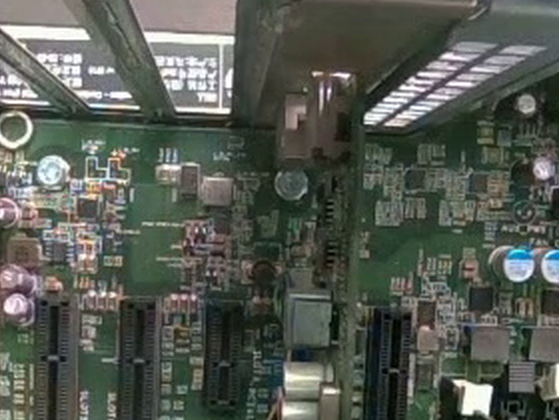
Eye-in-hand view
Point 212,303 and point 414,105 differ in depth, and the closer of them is point 414,105.
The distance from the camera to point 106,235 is 193 mm.
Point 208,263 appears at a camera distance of 195 mm.
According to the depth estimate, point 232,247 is 196 mm from the camera.
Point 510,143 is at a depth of 201 mm.
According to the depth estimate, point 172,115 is 184 mm from the camera.
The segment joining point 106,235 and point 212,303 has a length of 31 mm.
